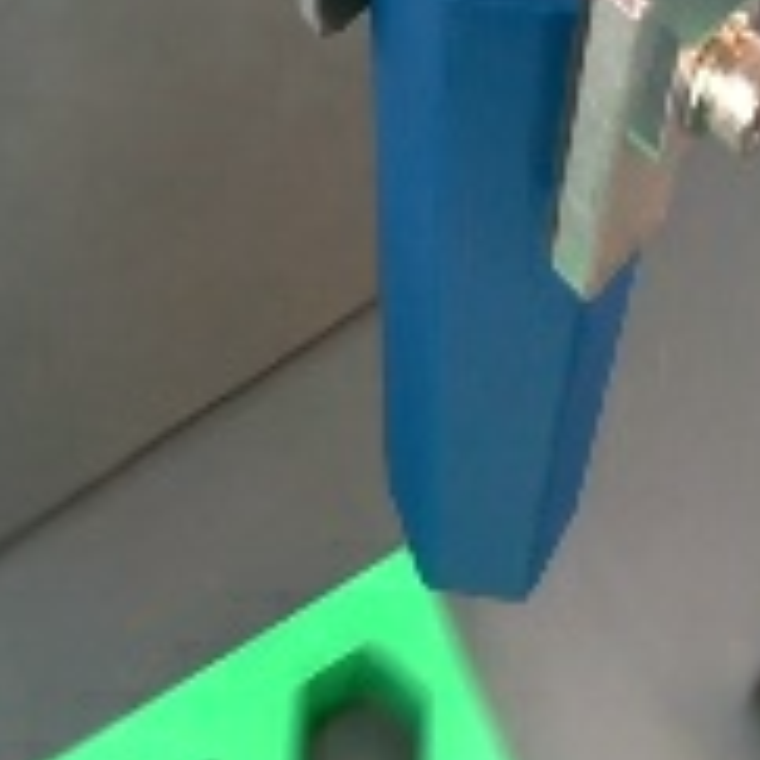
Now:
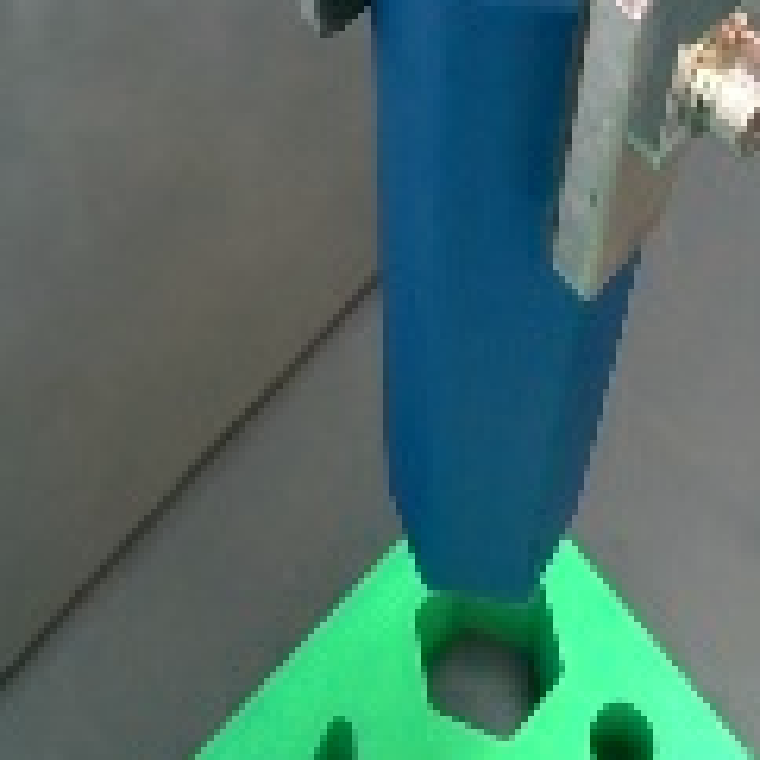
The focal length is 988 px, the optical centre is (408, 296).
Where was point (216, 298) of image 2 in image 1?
[198, 292]
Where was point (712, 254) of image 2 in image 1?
[702, 395]
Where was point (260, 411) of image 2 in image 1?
[225, 407]
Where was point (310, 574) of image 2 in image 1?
[234, 587]
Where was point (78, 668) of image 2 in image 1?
[6, 602]
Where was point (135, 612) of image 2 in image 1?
[67, 565]
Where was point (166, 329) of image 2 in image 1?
[143, 309]
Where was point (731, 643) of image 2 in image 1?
out of view
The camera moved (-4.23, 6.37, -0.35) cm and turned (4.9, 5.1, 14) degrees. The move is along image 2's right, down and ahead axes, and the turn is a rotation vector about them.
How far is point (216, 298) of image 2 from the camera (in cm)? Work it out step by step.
Same point in image 1: (198, 292)
Lens distortion: small
Corrected for the turn = (198, 292) rotated by (-4.9, -5.1, -14) degrees = (119, 440)
Shift in y = 440 − 298 = 142 px
Pixels from centre = 440 − 296 = 144 px
Depth = (focal length × move down − pixels from centre × move ahead) / shift = (988 × 6.37 − 144 × (-0.35)) / 142 = (6293.56 − (-50.4)) / 142 = 6343.96 / 142 = 44.7 cm
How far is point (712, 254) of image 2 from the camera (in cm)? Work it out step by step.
Same point in image 1: (702, 395)
Lens distortion: small, but non-square pixels can throw off triangulation
Depth ≈ 49.7 cm
